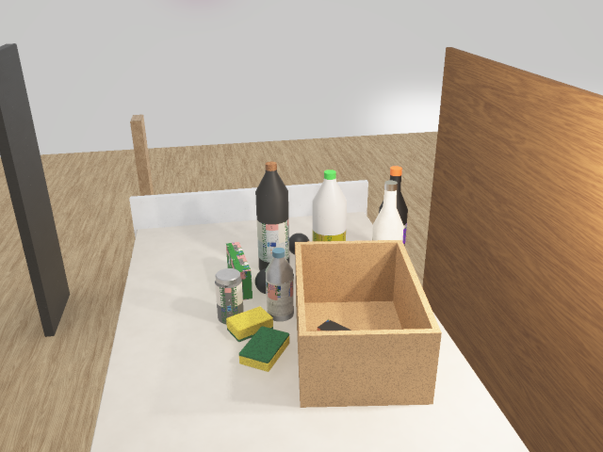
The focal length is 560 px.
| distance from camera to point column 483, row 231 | 1.63 meters |
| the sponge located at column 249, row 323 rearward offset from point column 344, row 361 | 0.24 meters |
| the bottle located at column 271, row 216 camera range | 1.48 meters |
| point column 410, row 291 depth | 1.22 meters |
